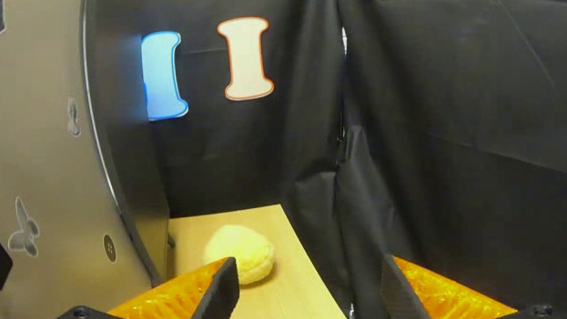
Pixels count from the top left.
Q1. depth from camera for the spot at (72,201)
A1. 26.6 cm

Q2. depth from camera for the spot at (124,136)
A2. 43.9 cm

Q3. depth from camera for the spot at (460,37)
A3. 51.0 cm

